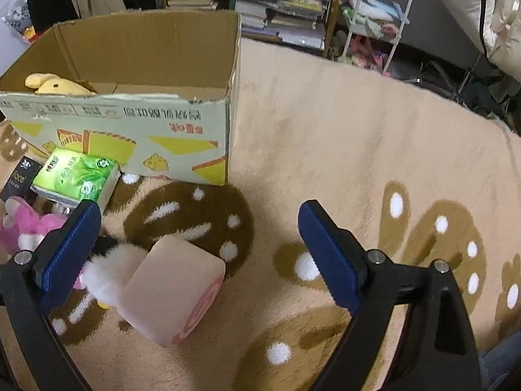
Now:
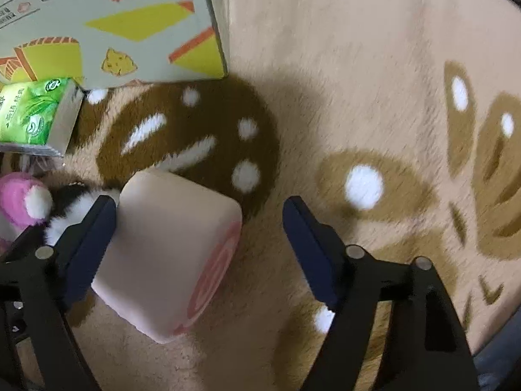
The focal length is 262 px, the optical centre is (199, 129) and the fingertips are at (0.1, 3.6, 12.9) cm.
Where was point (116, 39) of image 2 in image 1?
[162, 150]
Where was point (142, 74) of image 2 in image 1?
[170, 173]
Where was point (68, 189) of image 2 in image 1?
[102, 239]
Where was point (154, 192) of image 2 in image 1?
[173, 248]
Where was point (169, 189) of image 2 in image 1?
[183, 247]
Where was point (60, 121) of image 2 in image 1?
[105, 191]
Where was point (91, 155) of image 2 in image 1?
[120, 219]
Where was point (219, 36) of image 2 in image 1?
[227, 162]
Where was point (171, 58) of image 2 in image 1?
[193, 168]
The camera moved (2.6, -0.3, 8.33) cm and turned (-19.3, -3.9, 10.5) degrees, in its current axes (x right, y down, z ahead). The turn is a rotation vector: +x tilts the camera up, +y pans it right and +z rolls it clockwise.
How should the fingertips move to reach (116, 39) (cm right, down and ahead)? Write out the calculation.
In image 1: (162, 150)
Lens distortion: too large to triangulate
Depth by eye ≈ 13.2 cm
Right of the camera ≈ -4.6 cm
Down from the camera ≈ -4.9 cm
Offset = (right, down, depth) − fingertips = (-4.6, -4.9, 13.2) − (0.1, 3.6, 12.9) = (-4.7, -8.5, 0.3) cm
Would closing now pinch that exact spot? no
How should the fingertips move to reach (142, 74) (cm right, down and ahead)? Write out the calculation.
In image 1: (170, 173)
Lens distortion: small
Corrected for the turn = (170, 173) rotated by (19.3, 3.9, -10.5) degrees = (188, 87)
Shift in x = 188 − 142 = 46 px
Pixels from centre = 188 − 199 = -11 px
Depth = (focal length × move right − pixels from centre × move ahead) / shift = (262 × 2.6 − (-11) × 8.33) / 46 = (681.2 − (-91.63)) / 46 = 772.83 / 46 = 16.8 cm
Right of the camera ≈ -3.8 cm
Down from the camera ≈ -3.7 cm
Offset = (right, down, depth) − fingertips = (-3.8, -3.7, 16.8) − (0.1, 3.6, 12.9) = (-3.9, -7.3, 3.9) cm
Would closing now pinch that exact spot? no
